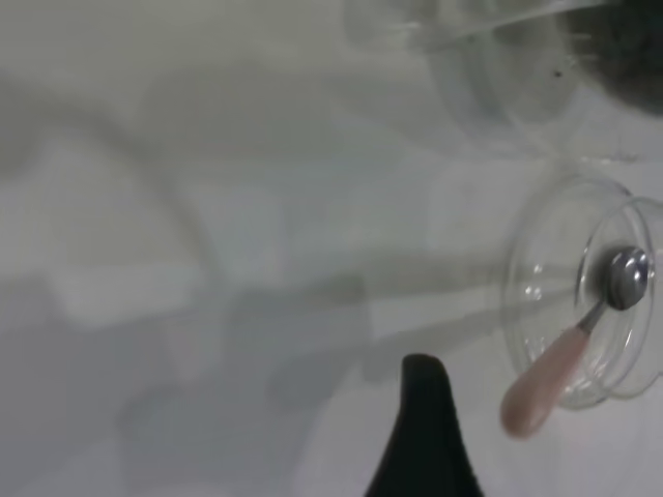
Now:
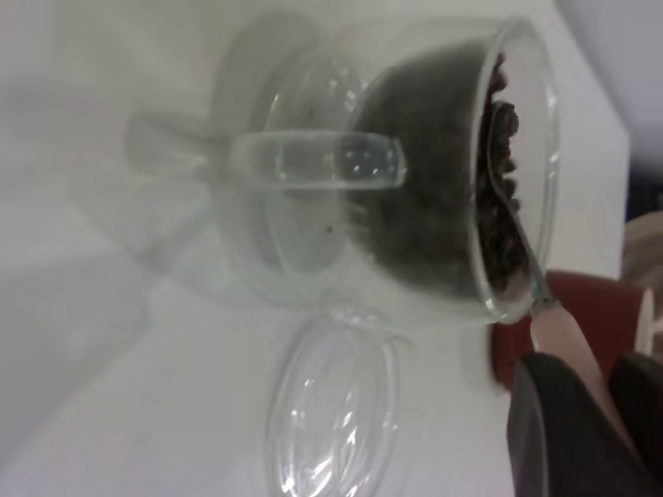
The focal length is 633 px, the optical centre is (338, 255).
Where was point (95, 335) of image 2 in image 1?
[345, 191]
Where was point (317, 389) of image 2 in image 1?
[564, 239]
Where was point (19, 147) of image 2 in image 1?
[259, 35]
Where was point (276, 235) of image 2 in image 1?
[498, 86]
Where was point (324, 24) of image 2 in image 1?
out of view
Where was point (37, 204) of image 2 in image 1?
[281, 82]
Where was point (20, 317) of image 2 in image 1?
[284, 177]
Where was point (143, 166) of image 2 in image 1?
[361, 35]
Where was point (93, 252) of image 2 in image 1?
[331, 119]
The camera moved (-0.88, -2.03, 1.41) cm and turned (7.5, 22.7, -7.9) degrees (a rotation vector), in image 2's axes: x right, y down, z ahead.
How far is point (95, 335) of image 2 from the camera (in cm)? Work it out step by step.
Same point in image 1: (345, 191)
Lens distortion: small
Corrected for the turn = (345, 191) rotated by (-7.5, -22.7, 7.9) degrees = (86, 257)
Shift in y = 257 - 335 = -78 px
Pixels from centre = 257 - 255 = 2 px
Depth = (focal length × move down - pixels from centre × move ahead) / shift = (633 × (-2.03) - 2 × 1.41) / (-78) = (-1284.99 - 2.82) / (-78) = -1287.81 / (-78) = 16.5 cm
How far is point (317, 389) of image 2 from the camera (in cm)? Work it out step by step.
Same point in image 1: (564, 239)
Lens distortion: small
Corrected for the turn = (564, 239) rotated by (-7.5, -22.7, 7.9) degrees = (300, 334)
Shift in y = 334 - 389 = -55 px
Pixels from centre = 334 - 255 = 79 px
Depth = (focal length × move down - pixels from centre × move ahead) / shift = (633 × (-2.03) - 79 × 1.41) / (-55) = (-1284.99 - 111.39) / (-55) = -1396.38 / (-55) = 25.4 cm
